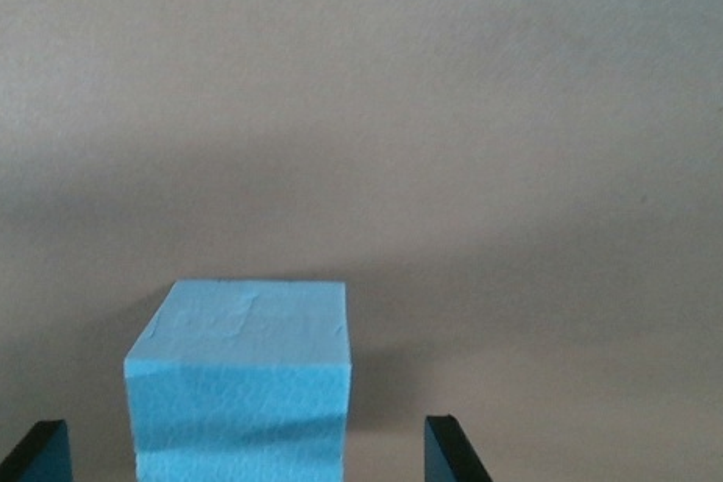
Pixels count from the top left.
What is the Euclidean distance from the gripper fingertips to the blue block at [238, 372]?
Approx. 2.5 centimetres.
